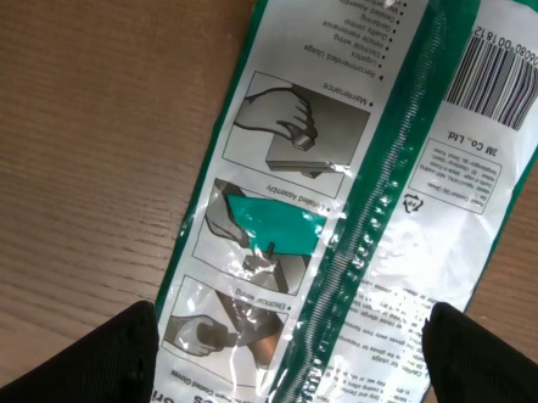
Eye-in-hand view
1. Which direction, left or right, in the camera's frame, would you tell someone to slide the gripper so it sits level with the barcode side to side?
right
2. If this photo were flipped left-to-right, would the green packet seen at 413,62 be to the left or right of the barcode?
right
3. Which edge of the green packet seen at 413,62, right or left as the camera sees it, should a person grab to hold it at the end nearest the gripper?
left
